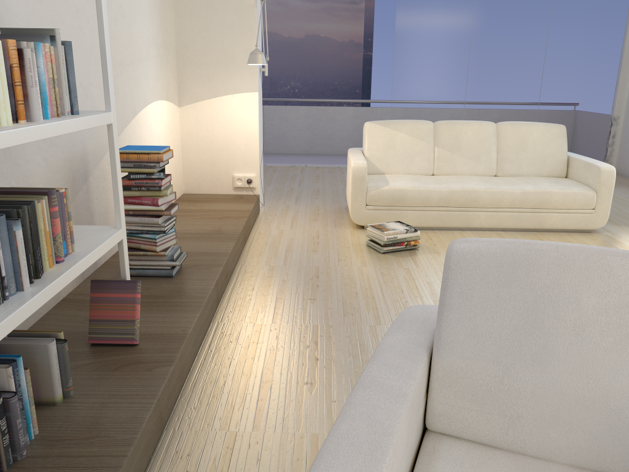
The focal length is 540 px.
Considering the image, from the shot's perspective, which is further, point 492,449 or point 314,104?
point 314,104

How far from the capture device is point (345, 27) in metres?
13.4

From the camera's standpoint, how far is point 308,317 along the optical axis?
2.91 metres

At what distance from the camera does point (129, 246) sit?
2.99 meters

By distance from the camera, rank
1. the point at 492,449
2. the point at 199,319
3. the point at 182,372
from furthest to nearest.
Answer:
1. the point at 199,319
2. the point at 182,372
3. the point at 492,449

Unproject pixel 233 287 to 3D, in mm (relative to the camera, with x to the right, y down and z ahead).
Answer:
(-490, 311, 3301)

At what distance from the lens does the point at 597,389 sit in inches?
47.8

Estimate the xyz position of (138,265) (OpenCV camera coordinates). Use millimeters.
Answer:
(-966, 163, 2989)

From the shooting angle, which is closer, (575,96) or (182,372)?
(182,372)

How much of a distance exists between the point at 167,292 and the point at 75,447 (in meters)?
1.21

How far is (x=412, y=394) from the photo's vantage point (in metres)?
1.20

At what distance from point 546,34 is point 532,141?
117 inches

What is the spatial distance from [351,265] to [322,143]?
5.18 metres

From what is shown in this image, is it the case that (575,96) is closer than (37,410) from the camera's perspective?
No

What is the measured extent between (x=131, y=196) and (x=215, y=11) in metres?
2.43

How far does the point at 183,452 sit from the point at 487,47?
676cm

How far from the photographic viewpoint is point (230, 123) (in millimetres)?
4899

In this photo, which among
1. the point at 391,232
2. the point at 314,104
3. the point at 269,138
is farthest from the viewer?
the point at 314,104

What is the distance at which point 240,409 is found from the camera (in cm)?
210

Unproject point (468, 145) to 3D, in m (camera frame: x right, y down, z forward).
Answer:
(1.40, -0.82, 4.96)

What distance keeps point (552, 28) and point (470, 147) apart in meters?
3.30

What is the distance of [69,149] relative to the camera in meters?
2.74

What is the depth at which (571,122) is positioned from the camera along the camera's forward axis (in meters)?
7.42
